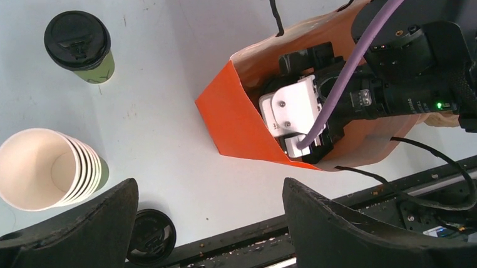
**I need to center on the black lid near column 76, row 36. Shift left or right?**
left

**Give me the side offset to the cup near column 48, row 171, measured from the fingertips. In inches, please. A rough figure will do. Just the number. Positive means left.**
+9

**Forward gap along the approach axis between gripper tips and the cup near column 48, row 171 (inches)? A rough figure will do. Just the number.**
5

